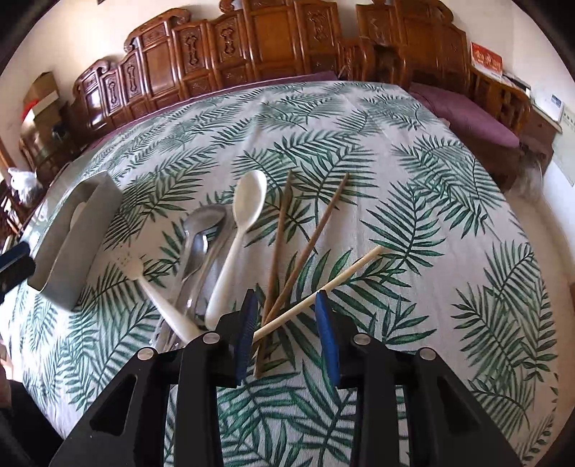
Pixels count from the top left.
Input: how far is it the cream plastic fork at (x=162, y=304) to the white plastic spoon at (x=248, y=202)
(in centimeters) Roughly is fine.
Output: Around 12cm.
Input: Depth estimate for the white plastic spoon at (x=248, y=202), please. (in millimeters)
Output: Around 206mm.
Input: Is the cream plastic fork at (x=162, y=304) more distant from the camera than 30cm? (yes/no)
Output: No.
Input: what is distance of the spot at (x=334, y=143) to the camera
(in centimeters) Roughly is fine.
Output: Around 27cm.
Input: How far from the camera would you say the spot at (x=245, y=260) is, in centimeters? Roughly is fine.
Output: Around 18cm.
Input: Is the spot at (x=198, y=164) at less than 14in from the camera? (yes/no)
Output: Yes.
